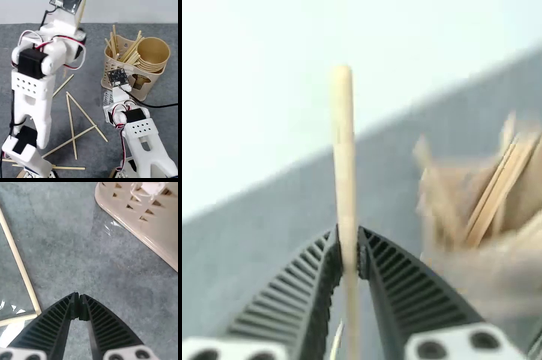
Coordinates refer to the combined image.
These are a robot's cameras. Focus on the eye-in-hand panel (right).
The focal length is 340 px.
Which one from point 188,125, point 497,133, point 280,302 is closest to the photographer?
point 280,302

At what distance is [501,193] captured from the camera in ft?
0.85

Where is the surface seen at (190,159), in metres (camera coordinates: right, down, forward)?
(-0.203, -0.024, 0.408)

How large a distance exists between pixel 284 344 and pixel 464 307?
0.146 ft

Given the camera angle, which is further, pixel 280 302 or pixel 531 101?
pixel 531 101

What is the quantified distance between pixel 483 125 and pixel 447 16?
15.5 centimetres

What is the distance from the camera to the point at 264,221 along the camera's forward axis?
1.471 feet

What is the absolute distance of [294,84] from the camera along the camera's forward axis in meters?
0.40

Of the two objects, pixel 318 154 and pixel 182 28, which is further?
pixel 318 154

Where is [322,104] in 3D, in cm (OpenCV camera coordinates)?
(-5.1, -9.8, 44.1)

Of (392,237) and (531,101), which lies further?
(531,101)

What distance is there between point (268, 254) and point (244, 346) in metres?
0.36

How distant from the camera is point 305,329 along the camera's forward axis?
8.0cm

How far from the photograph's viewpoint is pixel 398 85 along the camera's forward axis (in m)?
0.48

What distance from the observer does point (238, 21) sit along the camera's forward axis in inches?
12.94

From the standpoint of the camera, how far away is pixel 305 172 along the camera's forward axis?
1.592ft

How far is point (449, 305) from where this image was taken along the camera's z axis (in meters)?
0.09

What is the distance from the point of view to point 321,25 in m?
0.36

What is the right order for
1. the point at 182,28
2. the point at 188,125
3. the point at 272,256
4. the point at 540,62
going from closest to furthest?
the point at 182,28, the point at 188,125, the point at 272,256, the point at 540,62

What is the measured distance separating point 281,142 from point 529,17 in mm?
412

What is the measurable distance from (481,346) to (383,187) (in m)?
0.38

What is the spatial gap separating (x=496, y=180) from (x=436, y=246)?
0.07 meters

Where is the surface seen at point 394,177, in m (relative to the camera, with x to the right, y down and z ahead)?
(0.044, -0.004, 0.458)
